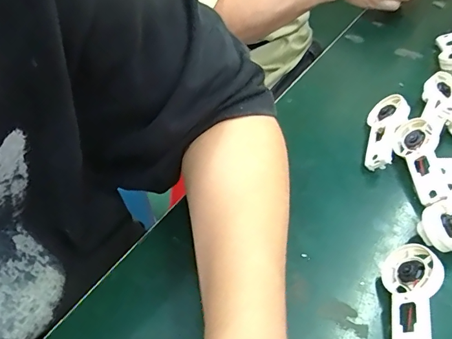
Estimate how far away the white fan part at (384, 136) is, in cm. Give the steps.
Edges: (397, 93), (367, 169)
Physical span ~ 8.0 cm
Span in pixels = sqrt((397 - 367)**2 + (169 - 93)**2) = 82 px
Focal length ~ 410 px
Depth = focal length * physical span / span in pixels = 410 * 8.0 / 82 = 40.0 cm
